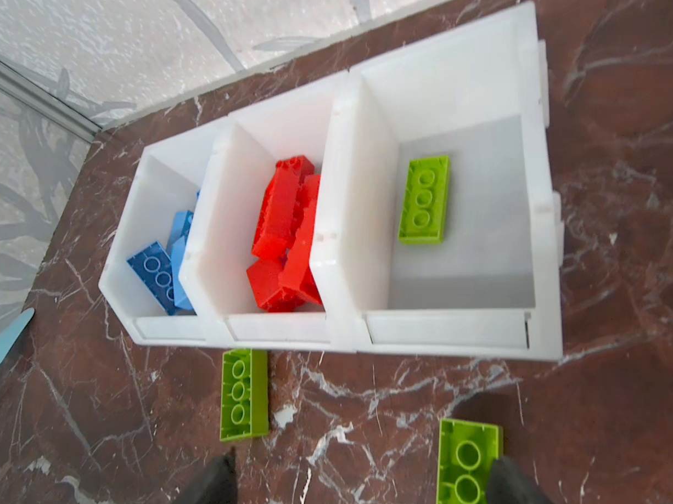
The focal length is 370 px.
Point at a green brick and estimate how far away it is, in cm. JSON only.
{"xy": [422, 223], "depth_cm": 27.3}
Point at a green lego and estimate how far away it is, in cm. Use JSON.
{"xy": [243, 399], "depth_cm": 28.8}
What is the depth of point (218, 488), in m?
0.081
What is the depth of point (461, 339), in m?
0.208
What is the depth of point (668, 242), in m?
0.208
